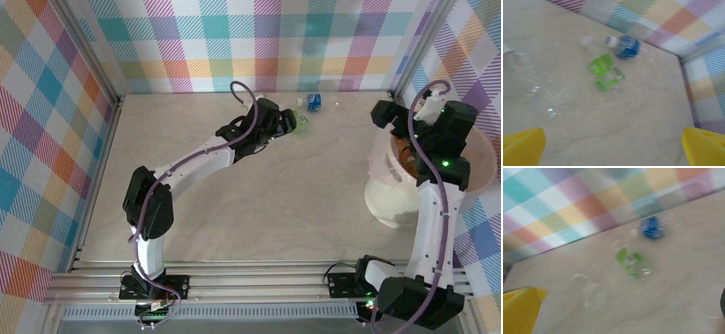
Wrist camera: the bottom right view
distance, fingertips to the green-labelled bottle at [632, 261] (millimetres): 408
